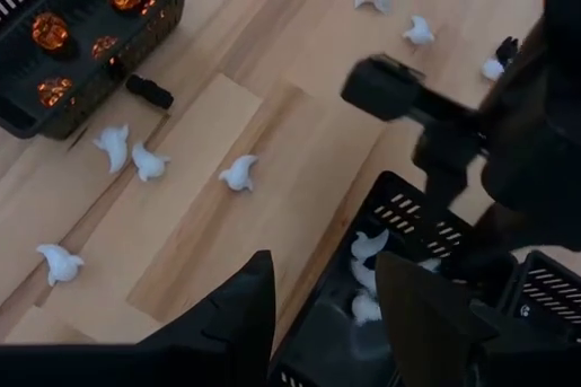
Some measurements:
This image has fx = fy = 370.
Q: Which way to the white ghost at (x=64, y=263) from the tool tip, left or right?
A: left
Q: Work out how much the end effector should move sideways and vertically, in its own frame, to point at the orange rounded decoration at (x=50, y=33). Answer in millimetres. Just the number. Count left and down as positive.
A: (184, -83)
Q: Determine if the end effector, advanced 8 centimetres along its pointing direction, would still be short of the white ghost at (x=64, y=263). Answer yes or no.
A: yes
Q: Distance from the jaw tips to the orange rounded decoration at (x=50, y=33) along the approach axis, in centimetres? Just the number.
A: 17.9
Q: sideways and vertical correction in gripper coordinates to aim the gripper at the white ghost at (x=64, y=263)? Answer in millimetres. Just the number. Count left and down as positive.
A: (159, 57)
